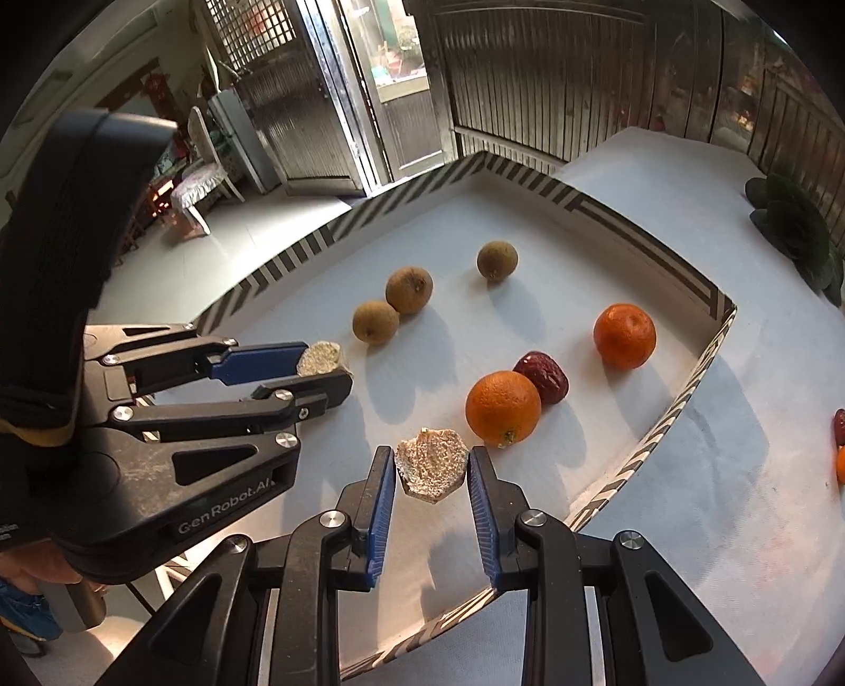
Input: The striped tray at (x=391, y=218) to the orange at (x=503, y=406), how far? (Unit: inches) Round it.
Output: approx 7 inches
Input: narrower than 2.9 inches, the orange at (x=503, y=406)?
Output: Yes.
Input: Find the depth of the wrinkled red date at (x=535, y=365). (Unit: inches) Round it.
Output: Its depth is about 6 inches.
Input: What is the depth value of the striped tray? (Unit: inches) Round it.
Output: Somewhere near 9 inches.
